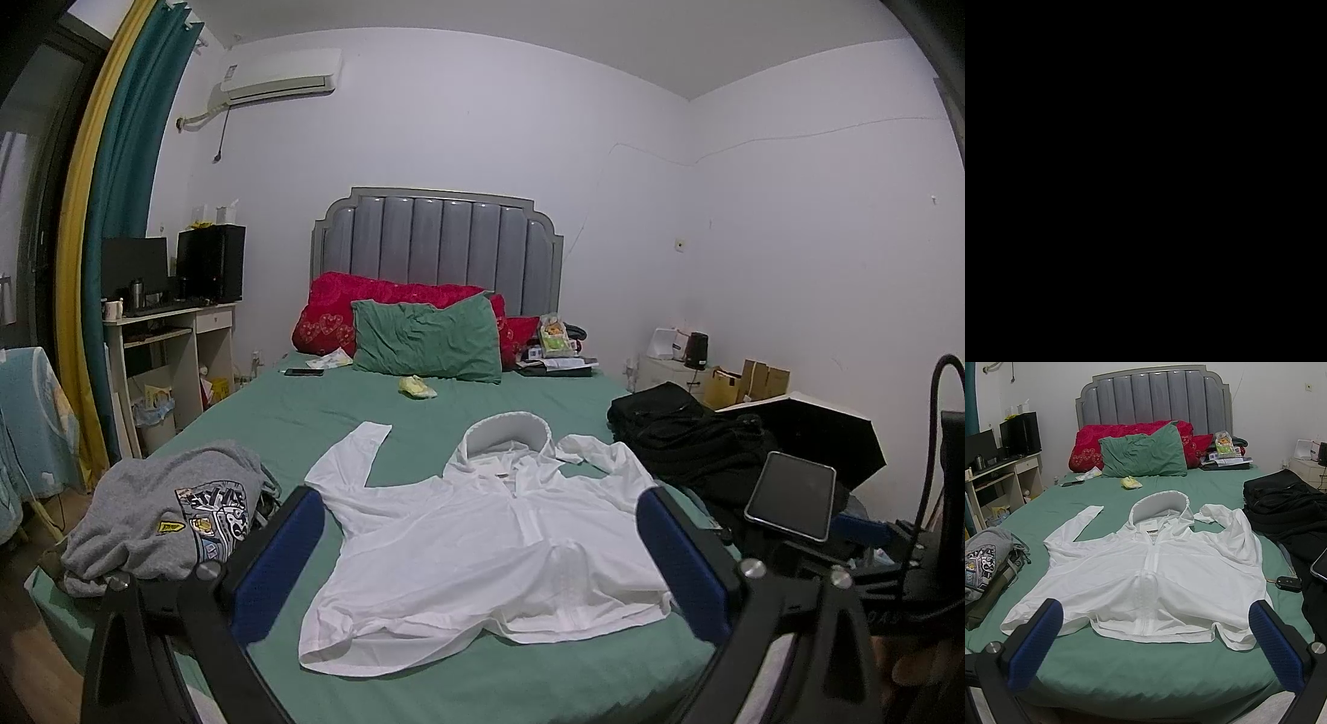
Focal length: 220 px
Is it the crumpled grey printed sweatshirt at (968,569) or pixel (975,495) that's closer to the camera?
the crumpled grey printed sweatshirt at (968,569)
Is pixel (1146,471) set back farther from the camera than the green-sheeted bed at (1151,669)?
yes
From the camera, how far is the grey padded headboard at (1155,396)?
about 1.91m
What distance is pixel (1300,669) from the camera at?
about 0.06m
